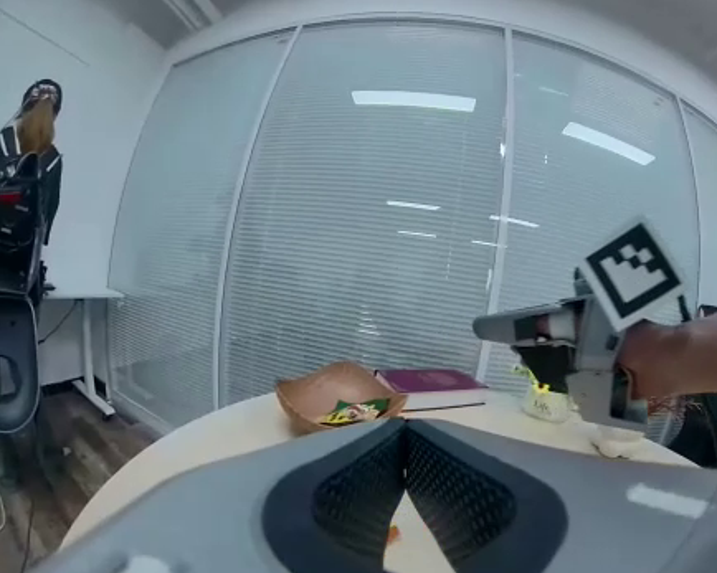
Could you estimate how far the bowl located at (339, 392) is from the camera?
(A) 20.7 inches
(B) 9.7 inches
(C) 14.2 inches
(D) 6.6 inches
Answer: A
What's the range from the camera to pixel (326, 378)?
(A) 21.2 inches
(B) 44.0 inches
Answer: A
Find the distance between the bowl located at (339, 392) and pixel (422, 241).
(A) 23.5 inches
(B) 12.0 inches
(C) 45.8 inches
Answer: A
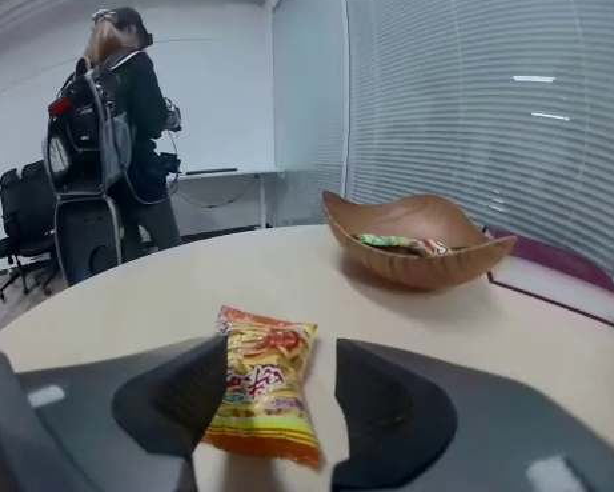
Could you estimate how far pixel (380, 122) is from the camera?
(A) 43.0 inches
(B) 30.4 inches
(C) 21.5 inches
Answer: B
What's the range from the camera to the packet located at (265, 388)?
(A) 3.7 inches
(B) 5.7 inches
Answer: A
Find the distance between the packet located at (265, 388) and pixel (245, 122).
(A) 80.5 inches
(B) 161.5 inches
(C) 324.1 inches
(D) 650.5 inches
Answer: A
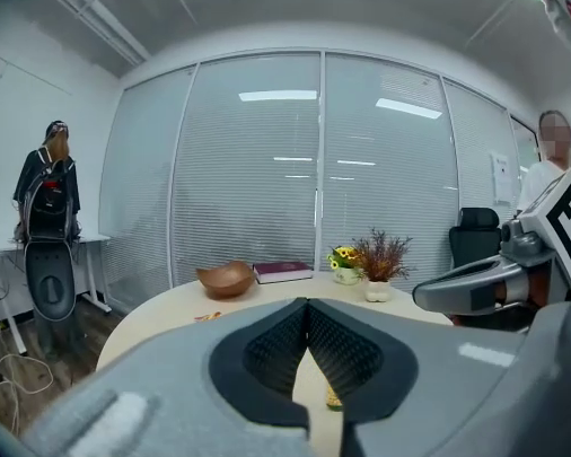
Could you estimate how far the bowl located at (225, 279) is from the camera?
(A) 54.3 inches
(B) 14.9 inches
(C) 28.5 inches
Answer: C
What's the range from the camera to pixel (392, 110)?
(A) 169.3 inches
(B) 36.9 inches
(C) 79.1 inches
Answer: B
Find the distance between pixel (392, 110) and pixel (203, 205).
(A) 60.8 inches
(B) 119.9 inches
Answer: A
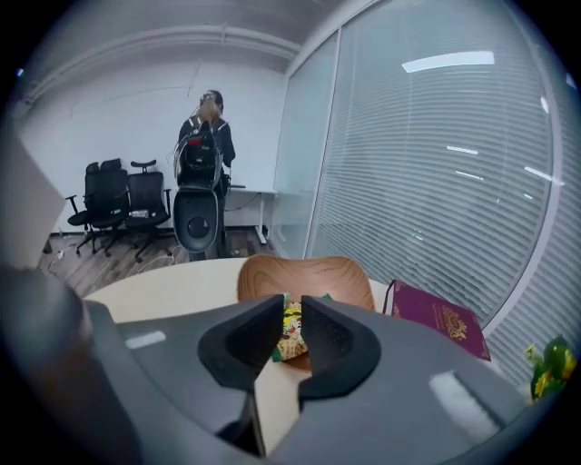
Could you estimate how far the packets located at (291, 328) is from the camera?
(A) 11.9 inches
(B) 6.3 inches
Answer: B
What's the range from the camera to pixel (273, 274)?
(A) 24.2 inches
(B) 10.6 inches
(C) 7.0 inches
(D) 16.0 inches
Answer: B
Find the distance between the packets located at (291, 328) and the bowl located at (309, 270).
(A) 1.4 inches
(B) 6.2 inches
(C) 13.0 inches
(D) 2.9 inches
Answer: B
